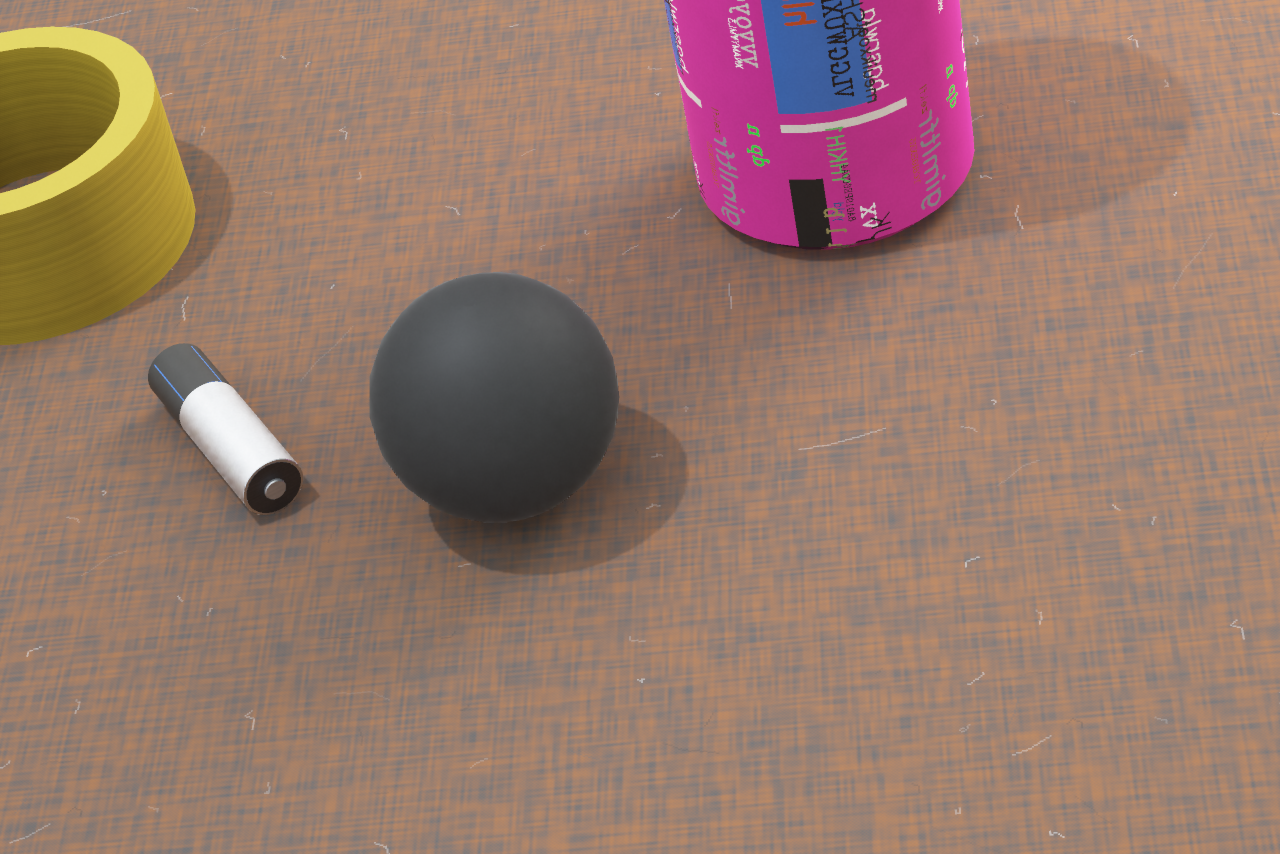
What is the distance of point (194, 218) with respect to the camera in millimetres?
918

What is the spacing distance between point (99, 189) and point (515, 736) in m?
0.23

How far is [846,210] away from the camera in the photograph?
2.758 ft

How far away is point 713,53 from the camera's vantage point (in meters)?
0.82

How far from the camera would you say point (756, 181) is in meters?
0.84

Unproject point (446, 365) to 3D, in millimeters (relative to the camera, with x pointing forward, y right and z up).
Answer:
(751, -50, 16)

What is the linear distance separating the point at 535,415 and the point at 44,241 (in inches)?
7.61

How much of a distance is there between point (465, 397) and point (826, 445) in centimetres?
10.7

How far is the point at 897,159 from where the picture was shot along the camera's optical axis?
0.83 metres

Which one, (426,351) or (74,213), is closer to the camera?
(426,351)

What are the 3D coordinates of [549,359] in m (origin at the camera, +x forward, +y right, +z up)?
(0.754, -0.023, 0.017)

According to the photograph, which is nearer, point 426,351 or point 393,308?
point 426,351

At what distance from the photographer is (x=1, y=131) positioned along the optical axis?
0.94 metres

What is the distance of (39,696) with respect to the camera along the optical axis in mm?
773

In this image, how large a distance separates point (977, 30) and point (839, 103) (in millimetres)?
127

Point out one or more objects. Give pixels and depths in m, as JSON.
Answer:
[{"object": "ball", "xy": [493, 397], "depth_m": 0.748}]

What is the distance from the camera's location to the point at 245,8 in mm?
1003

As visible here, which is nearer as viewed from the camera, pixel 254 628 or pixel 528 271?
pixel 254 628
